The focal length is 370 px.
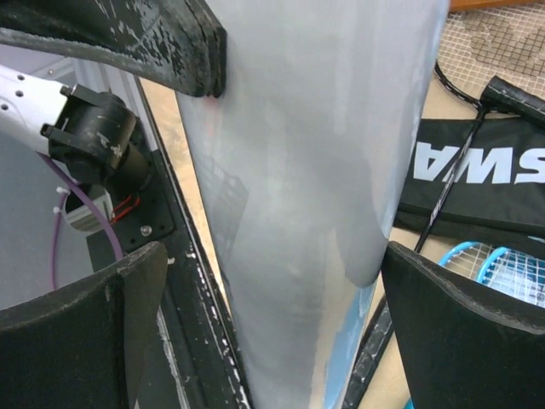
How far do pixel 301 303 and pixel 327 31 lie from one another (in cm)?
8.3

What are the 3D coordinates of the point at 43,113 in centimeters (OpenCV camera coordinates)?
(-22.2, -8.8, 35.9)

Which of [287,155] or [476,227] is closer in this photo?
[287,155]

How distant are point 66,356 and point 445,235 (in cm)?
38.6

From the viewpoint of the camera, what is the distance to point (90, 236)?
0.478m

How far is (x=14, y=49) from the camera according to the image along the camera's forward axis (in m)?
0.607

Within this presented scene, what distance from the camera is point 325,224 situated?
0.096 metres

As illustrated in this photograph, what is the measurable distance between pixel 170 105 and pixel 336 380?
48.3 cm

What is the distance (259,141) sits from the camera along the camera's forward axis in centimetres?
8.1

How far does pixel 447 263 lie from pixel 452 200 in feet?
0.238

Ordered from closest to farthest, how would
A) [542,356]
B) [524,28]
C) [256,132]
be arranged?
[542,356] < [256,132] < [524,28]

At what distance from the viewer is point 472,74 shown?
0.466m

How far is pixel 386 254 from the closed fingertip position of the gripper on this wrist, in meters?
0.044

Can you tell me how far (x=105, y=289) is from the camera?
0.096 m

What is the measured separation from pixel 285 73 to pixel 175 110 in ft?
1.678

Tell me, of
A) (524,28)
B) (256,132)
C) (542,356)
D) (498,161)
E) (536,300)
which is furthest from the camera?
(524,28)

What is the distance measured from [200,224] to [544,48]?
48.8cm

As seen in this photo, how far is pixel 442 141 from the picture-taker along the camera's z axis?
44.0 cm

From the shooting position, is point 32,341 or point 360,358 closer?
point 32,341

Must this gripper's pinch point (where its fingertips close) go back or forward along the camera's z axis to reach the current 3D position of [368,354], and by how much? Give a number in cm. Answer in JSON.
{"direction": "forward", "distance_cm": 20.2}

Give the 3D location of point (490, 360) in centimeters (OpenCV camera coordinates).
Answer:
(4.4, 3.1, 7.2)

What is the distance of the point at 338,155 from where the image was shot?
0.082m

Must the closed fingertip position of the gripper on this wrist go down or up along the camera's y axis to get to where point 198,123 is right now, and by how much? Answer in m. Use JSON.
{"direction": "up", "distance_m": 0.036}

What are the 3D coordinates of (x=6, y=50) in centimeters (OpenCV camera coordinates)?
(-43.0, -24.8, 60.0)

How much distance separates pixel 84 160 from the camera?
378mm

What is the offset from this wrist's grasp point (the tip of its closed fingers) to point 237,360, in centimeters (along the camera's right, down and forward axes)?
(-3.8, 15.0, 24.4)

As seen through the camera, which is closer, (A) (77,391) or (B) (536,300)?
(A) (77,391)
